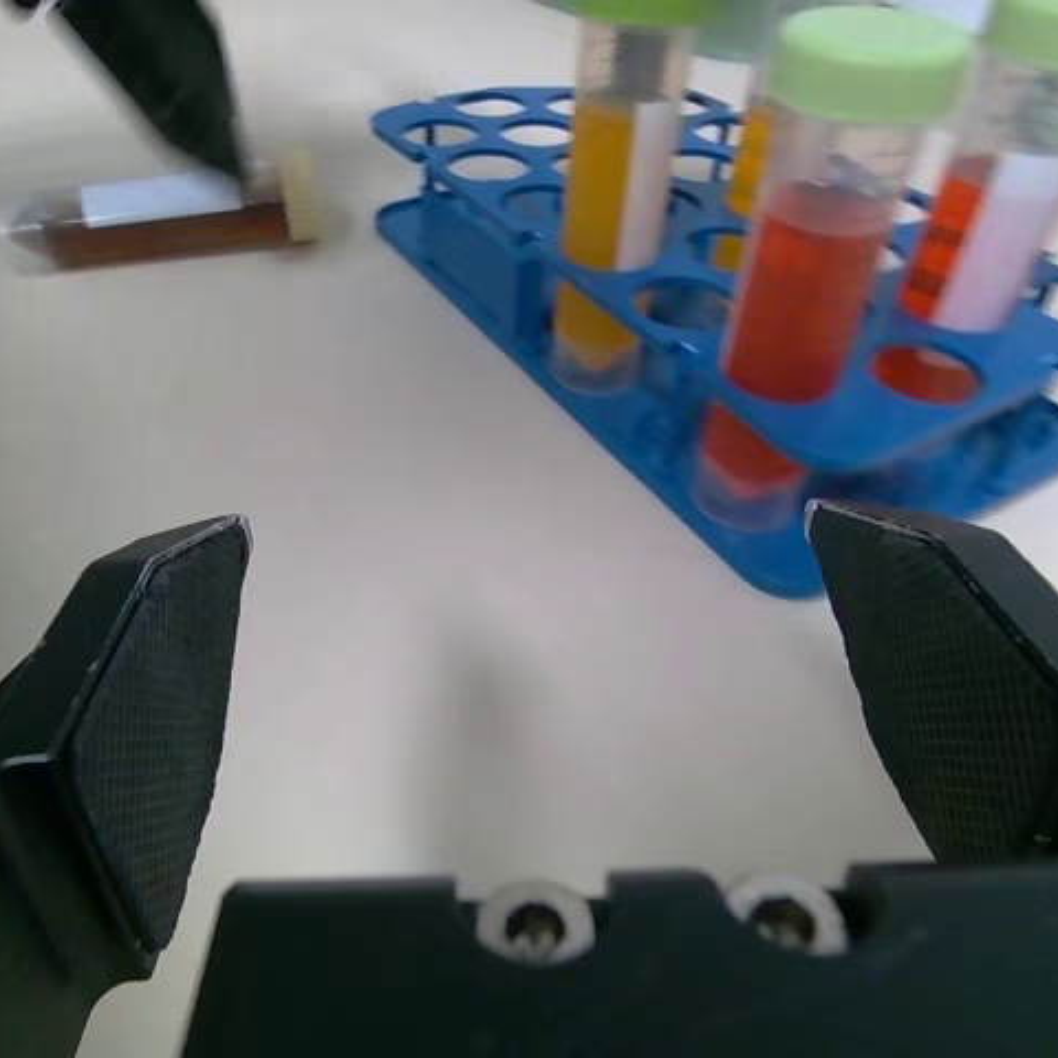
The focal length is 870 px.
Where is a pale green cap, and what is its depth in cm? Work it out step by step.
Pixel: (849, 65)
Edges: (774, 58), (963, 73)
Apparent size = √((963 - 774)² + (73 - 58)²) = 190 px
Real size ≈ 3.2 cm
Distance from the camera = focal length · real size / apparent size = 870 · 3.2 / 190 = 14.7 cm
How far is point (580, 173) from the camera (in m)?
0.23
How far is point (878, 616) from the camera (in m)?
0.09
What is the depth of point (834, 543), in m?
0.10
